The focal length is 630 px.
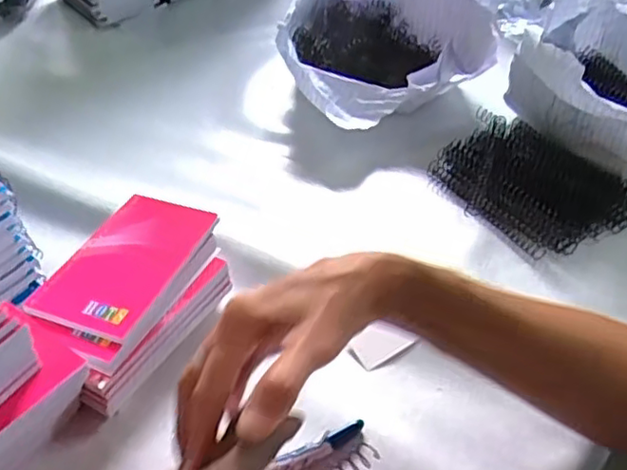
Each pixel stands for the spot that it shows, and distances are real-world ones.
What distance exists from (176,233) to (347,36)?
0.334 metres

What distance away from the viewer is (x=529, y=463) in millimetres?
409

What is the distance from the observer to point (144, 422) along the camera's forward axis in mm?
441

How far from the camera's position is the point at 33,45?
3.046ft

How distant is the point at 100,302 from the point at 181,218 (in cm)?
9.6

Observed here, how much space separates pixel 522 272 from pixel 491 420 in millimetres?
148

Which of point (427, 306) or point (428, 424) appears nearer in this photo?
point (427, 306)

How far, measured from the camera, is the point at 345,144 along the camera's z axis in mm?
645

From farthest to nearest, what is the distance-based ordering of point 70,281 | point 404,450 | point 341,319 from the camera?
point 70,281, point 404,450, point 341,319

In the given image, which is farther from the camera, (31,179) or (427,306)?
(31,179)

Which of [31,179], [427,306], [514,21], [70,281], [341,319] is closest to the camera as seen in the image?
[341,319]

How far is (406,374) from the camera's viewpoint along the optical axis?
465mm

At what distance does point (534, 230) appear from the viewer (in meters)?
0.557

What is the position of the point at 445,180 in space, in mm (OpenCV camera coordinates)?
(131, -54, 621)

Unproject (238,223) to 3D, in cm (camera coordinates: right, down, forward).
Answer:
(-6.9, -1.1, 59.4)

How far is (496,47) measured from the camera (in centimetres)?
72.7

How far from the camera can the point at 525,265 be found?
21.31 inches

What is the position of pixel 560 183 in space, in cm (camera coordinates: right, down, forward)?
(23.7, -4.9, 58.9)

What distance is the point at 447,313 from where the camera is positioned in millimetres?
360

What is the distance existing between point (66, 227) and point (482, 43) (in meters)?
0.502

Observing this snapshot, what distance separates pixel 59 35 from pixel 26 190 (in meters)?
0.441

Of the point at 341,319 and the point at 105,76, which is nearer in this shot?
the point at 341,319

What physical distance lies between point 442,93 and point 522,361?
390mm
